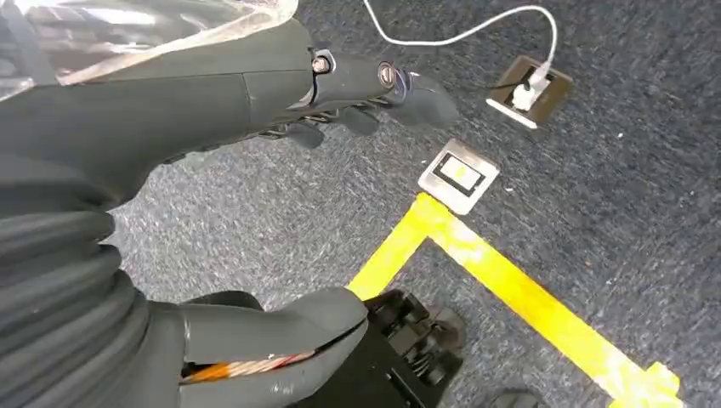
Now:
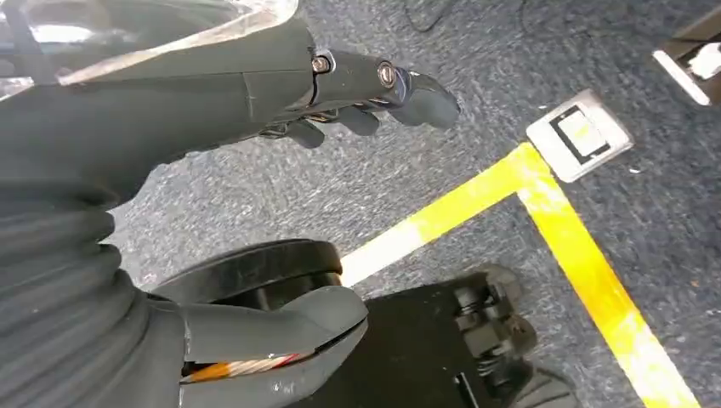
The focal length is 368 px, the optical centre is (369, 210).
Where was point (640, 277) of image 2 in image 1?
[549, 273]
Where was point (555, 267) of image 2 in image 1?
[483, 289]
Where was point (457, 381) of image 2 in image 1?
[389, 376]
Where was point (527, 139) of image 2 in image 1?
[421, 190]
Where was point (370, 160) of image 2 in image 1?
[294, 249]
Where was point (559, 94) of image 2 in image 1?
[432, 148]
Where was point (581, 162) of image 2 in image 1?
[469, 195]
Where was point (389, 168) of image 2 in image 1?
[314, 251]
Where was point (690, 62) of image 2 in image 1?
[513, 101]
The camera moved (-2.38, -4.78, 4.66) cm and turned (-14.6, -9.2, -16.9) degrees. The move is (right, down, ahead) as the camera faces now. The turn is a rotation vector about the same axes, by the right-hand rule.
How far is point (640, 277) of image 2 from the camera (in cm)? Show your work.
Match in image 1: (549, 273)
Lens distortion: small
Without the rotation = (549, 273) rotated by (14.6, 9.2, 16.9) degrees = (607, 243)
Parallax in y = 243 - 277 = -34 px
Pixels from centre = 243 - 210 = 33 px
Depth = (focal length × move down - pixels from centre × move ahead) / parallax = (368 × (-4.78) - 33 × 4.66) / (-34) = (-1759.04 - 153.78) / (-34) = -1912.82 / (-34) = 56.3 cm
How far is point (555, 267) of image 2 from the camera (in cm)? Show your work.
Match in image 1: (483, 289)
Lens distortion: small
Without the rotation = (483, 289) rotated by (14.6, 9.2, 16.9) degrees = (530, 236)
Parallax in y = 236 - 267 = -31 px
Pixels from centre = 236 - 210 = 26 px
Depth = (focal length × move down - pixels from centre × move ahead) / parallax = (368 × (-4.78) - 26 × 4.66) / (-31) = (-1759.04 - 121.16) / (-31) = -1880.2 / (-31) = 60.7 cm
